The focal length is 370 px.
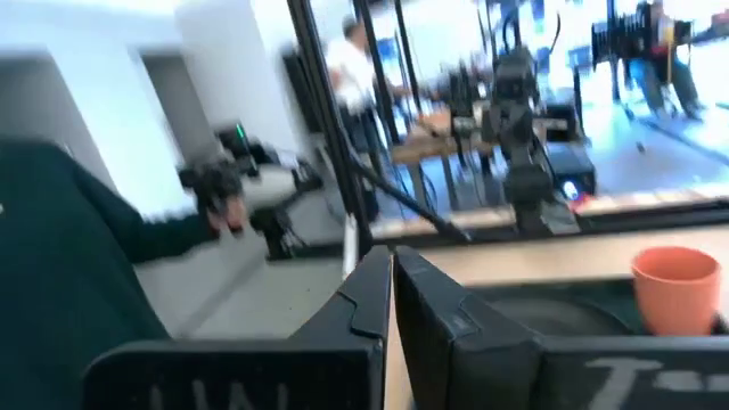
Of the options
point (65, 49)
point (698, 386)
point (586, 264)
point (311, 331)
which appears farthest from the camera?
point (65, 49)

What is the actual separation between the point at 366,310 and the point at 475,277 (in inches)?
29.98

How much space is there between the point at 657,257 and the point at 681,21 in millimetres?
4253

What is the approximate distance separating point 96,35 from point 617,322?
3415 mm

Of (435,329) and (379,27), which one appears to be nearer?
(435,329)

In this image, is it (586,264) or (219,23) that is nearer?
(586,264)

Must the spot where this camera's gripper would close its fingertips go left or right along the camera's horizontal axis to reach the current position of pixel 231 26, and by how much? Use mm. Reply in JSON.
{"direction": "left", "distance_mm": 1156}

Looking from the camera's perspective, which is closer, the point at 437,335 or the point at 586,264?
the point at 437,335

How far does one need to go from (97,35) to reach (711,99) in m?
5.372

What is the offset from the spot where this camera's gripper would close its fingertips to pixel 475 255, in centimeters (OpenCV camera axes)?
(25.0, 10.1, 76.0)

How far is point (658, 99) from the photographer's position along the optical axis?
3.720m

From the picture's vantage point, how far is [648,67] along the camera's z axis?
11.921 feet

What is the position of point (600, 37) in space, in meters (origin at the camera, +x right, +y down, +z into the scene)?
(2.318, -1.638, 3.609)

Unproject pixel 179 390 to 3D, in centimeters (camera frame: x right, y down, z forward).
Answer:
(-1.8, 1.8, 3.6)

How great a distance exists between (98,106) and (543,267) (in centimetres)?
302.4

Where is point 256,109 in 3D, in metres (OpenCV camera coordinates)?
(-0.980, -0.868, 3.418)

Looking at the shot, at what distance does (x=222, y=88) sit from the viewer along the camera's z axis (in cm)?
342.2

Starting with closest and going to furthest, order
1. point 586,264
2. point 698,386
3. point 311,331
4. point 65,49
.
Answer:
point 698,386, point 311,331, point 586,264, point 65,49

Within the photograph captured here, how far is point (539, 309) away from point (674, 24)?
429.0 centimetres

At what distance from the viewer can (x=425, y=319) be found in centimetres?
7.5

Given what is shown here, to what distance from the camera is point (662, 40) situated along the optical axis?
3.534 metres

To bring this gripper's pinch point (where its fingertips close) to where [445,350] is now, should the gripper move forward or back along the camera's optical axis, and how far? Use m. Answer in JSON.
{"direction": "back", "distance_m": 0.045}

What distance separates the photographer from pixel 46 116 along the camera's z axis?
2401 mm

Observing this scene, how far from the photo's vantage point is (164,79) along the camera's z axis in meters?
3.164

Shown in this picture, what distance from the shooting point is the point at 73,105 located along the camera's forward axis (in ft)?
8.097

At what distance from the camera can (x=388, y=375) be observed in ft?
1.887

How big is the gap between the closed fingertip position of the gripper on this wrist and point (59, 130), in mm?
3137
